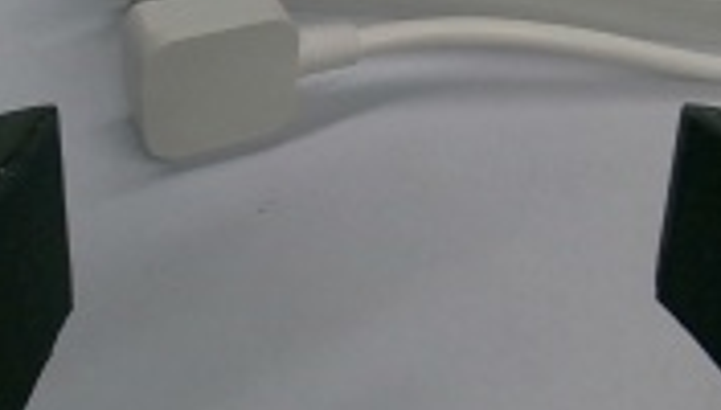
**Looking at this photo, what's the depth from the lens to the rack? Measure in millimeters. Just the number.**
not in this picture

